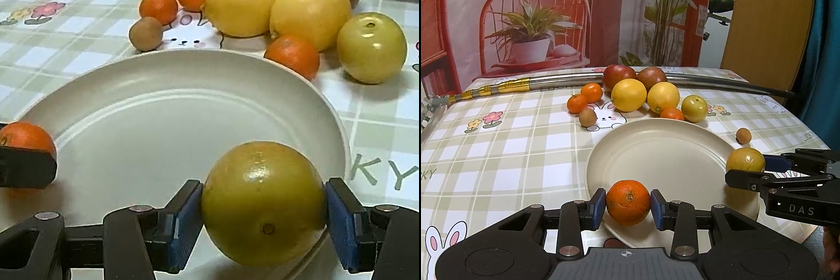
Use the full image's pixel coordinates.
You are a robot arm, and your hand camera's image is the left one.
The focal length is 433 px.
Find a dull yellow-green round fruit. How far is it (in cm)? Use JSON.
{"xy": [264, 203], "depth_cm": 12.3}
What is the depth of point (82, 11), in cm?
43.1
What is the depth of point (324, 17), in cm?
29.6
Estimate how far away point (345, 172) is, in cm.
18.9
